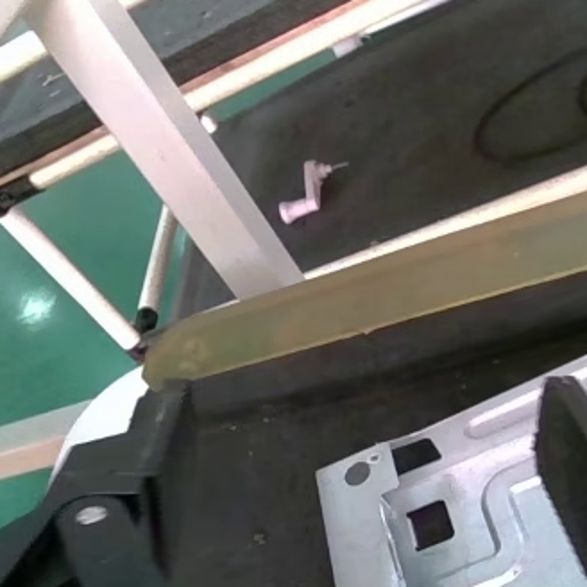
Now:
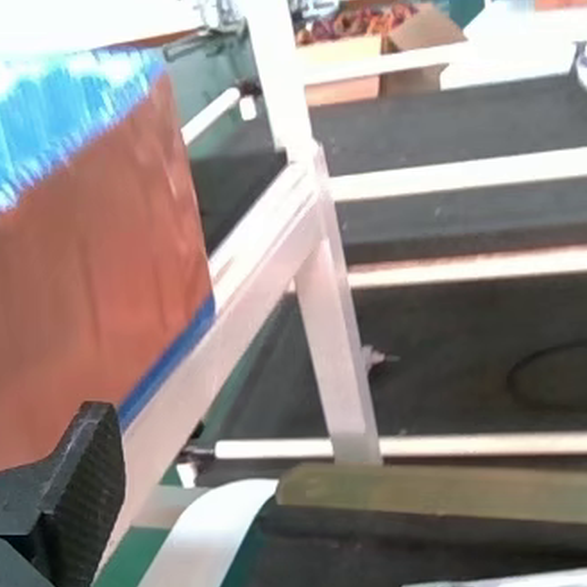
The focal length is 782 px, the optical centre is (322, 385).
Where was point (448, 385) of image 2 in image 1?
[409, 173]
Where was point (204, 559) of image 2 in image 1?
hidden
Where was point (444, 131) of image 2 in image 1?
out of view
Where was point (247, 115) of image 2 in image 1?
out of view
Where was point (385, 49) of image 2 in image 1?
out of view
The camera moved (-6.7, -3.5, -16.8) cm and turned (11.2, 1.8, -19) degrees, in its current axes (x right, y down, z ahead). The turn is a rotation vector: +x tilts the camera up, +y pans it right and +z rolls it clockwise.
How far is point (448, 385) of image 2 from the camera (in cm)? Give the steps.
In image 1: (409, 173)
Lens distortion: small
Without the rotation = (409, 173) rotated by (-11.2, -1.8, 19) degrees = (420, 363)
Disparity in x = 420 - 448 = -28 px
Pixels from centre = 420 - 322 = 98 px
Depth = (focal length * move right - pixels from centre * move ahead) / disparity = (782 * (-6.7) - 98 * (-16.8)) / (-28) = (-5239.4 - (-1646.4)) / (-28) = -3593 / (-28) = 128.3 cm
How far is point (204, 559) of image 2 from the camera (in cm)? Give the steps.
In image 1: hidden, so can't triangulate
Depth: about 52.4 cm
